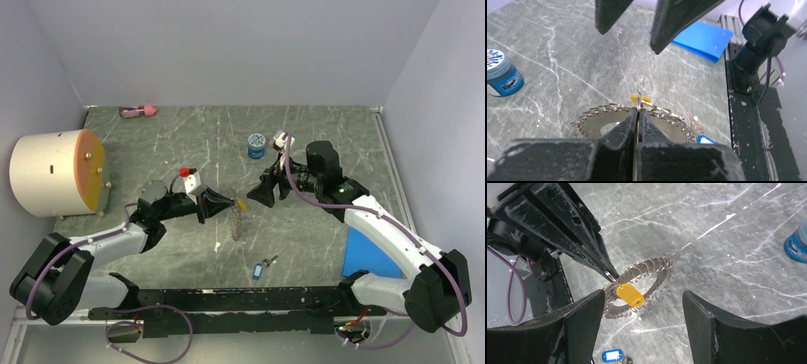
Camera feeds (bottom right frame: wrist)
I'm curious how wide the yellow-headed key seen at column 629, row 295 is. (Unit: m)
0.021

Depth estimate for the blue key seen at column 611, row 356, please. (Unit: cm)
33.9

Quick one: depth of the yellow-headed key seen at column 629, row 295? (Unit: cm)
20.7

